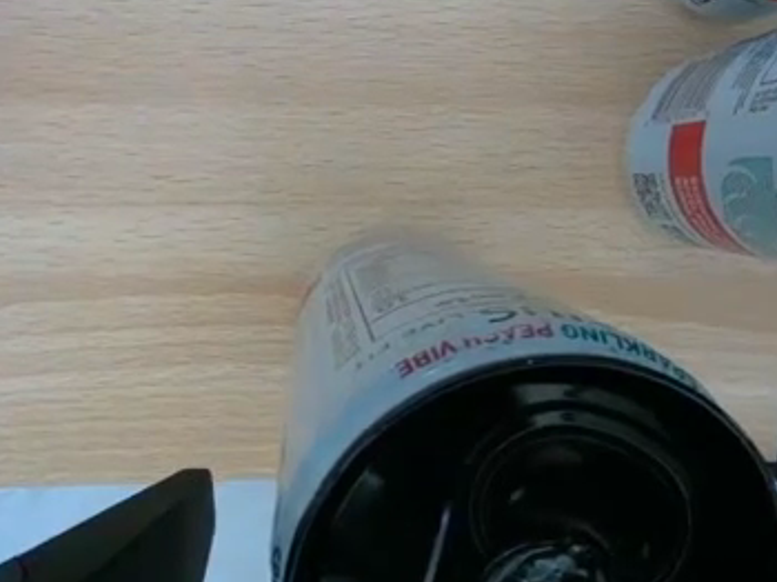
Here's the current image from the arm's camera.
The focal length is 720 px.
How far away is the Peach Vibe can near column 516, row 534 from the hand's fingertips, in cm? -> 2.3
